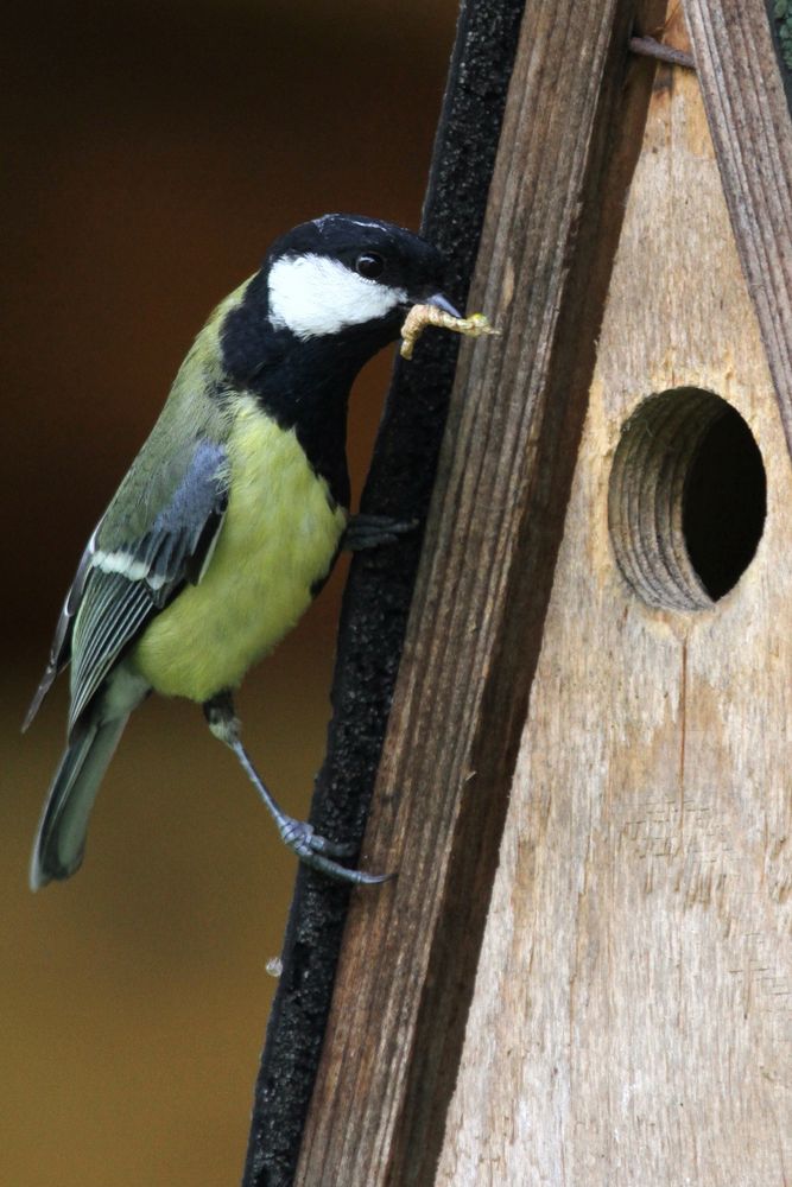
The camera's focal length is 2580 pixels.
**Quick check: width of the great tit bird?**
44 mm, roughly.

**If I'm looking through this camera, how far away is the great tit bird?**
Its depth is about 440 mm.

